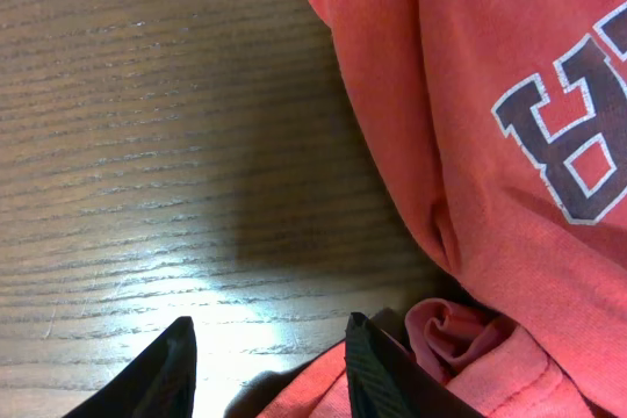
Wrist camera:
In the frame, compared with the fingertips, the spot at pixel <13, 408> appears lower.
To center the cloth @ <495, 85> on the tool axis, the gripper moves 6.3 cm right and 5.9 cm up.
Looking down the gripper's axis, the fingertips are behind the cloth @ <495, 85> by 3.8 cm.
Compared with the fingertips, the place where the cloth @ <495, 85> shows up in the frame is higher.
